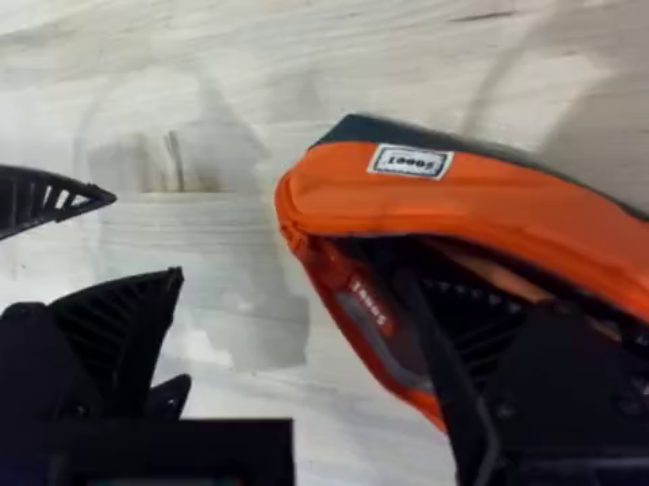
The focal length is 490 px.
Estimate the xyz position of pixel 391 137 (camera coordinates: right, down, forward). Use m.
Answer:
(0.035, -0.057, 0.267)

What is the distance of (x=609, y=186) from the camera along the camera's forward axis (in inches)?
9.85

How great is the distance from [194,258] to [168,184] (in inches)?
2.35

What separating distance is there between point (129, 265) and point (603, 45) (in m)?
0.35

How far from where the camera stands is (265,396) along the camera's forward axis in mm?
373

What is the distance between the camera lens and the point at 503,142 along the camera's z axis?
0.26 metres

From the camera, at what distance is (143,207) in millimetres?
381

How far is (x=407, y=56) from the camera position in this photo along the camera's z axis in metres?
0.27

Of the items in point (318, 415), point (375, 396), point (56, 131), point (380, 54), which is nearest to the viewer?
point (380, 54)

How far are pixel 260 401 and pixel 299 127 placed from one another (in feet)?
0.68

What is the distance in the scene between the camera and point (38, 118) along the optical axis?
408mm

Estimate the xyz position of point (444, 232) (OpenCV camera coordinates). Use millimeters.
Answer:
(49, -4, 208)

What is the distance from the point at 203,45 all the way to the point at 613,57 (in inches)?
9.28

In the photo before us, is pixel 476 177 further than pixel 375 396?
No

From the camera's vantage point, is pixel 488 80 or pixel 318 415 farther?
pixel 318 415

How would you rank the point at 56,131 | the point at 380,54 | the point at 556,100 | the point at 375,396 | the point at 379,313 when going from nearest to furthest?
1. the point at 379,313
2. the point at 556,100
3. the point at 380,54
4. the point at 375,396
5. the point at 56,131

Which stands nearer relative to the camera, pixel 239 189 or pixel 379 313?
pixel 379 313

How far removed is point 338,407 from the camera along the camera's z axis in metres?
0.35

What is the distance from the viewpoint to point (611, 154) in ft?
0.81

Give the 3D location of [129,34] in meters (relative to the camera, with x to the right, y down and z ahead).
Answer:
(-0.142, -0.153, 0.349)

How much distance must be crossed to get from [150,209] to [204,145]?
0.251ft

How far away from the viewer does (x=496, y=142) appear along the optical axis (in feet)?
0.87
